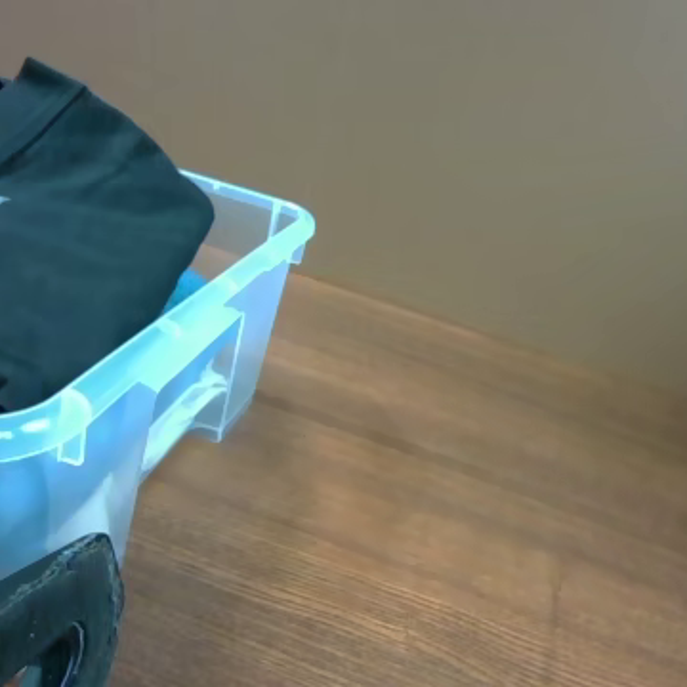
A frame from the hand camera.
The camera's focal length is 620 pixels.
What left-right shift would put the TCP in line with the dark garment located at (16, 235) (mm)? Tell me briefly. Maybe 189 millimeters left.
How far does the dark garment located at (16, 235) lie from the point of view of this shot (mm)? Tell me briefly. 276 millimeters from the camera.
